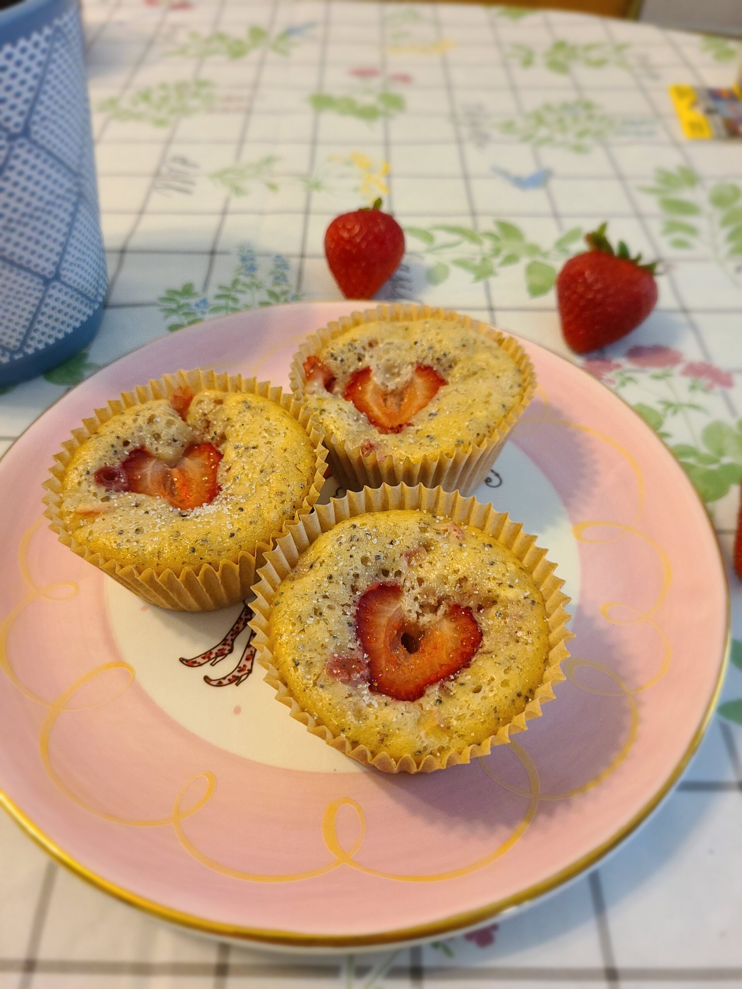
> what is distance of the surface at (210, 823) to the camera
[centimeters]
19.1
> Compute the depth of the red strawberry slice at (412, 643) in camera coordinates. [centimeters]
20.5
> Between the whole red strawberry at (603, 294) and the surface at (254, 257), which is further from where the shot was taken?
surface at (254, 257)
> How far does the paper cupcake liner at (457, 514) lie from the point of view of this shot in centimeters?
22.6
